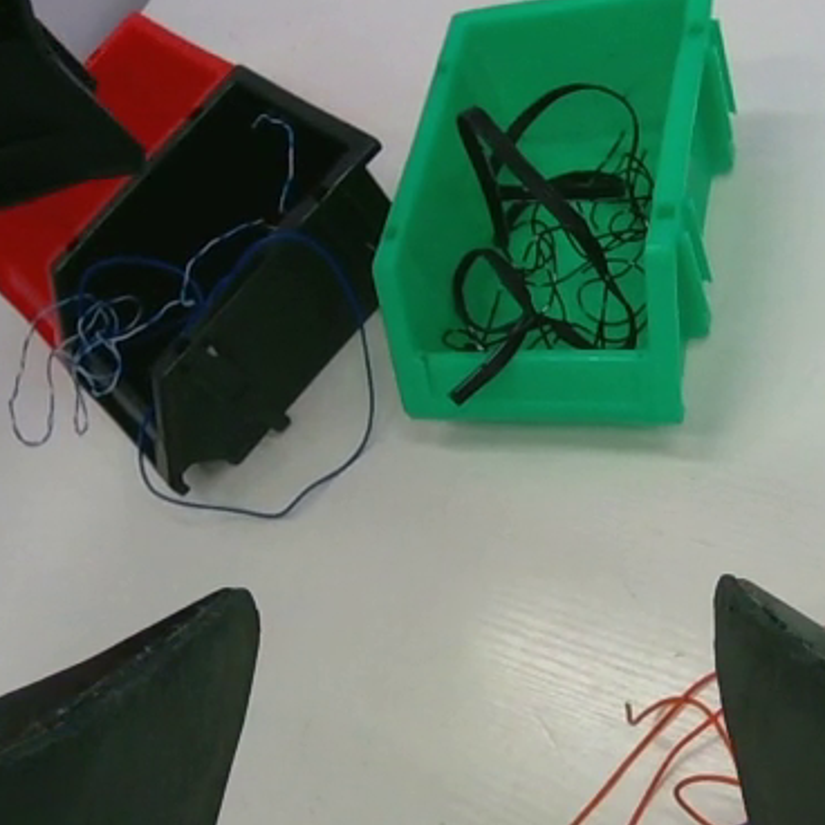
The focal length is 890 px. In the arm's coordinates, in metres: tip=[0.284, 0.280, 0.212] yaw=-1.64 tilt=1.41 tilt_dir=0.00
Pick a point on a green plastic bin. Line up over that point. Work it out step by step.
Green plastic bin: pixel (646, 41)
Spot straight below the gripper: (707, 799)
Offset right in the image ≈ 0.024 m, after correcting for the viewing angle (in raw pixels, the point is left of the landing spot)
Offset up in the image ≈ 0.292 m
Image right, in the arm's axes = (cos(yaw), sin(yaw)) = (cos(-1.64), sin(-1.64)) = (-0.069, -0.998)
Image up, in the arm's axes = (-sin(yaw), cos(yaw)) = (0.998, -0.069)
Move = offset right · image right + offset up · image up = 0.024 · (-0.069, -0.998) + 0.292 · (0.998, -0.069) = (0.290, -0.044) m
Goal = tip + move = (0.284, 0.280) + (0.290, -0.044) = (0.574, 0.236) m
Length of the move = √(0.290² + (-0.044)²) = 0.293 m
Lined up already (within 0.02 m)? 0.293 ≥ 0.02, so no
